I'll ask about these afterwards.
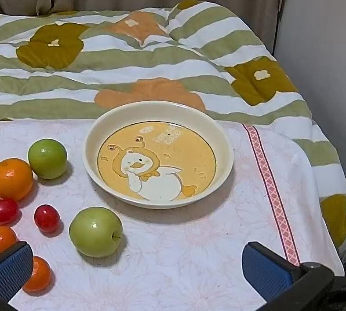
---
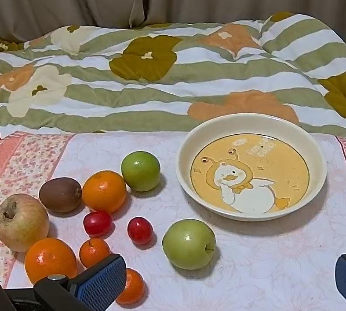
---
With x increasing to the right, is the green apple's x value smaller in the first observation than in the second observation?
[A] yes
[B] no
[A]
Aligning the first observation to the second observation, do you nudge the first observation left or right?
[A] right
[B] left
[A]
